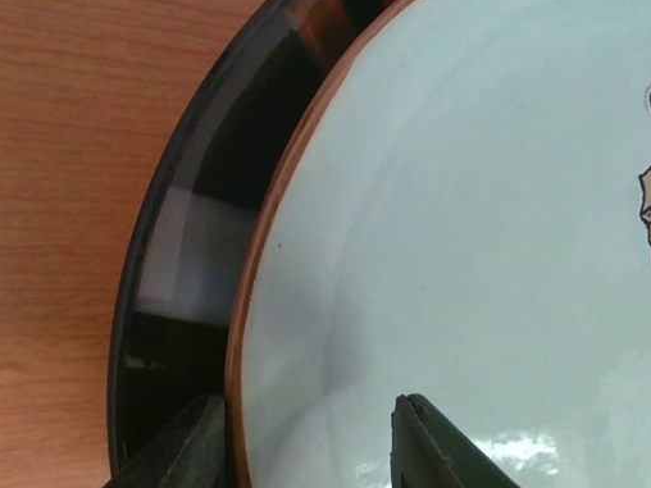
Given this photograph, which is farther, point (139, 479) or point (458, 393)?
point (458, 393)

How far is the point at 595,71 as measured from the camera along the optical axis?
0.129 metres

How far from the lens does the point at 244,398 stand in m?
0.094

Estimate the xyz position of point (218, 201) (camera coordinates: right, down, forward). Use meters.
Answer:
(-0.020, -0.008, 0.093)

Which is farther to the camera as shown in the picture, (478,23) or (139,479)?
(478,23)

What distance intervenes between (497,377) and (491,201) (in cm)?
4.4

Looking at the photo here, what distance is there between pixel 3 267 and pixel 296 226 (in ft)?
0.237

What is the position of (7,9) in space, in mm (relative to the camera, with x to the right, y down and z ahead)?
(-74, -55, 112)

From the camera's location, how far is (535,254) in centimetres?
13.0

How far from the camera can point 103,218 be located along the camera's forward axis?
0.396 feet

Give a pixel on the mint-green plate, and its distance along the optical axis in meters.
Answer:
(497, 215), 0.125 meters

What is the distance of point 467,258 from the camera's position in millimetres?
122

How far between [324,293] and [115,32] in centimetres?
8.2

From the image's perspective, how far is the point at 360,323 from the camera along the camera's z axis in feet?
0.366

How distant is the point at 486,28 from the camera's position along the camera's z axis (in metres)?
0.111

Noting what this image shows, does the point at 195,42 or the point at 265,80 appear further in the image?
the point at 195,42

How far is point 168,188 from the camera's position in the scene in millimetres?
89

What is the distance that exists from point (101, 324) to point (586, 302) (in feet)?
0.415
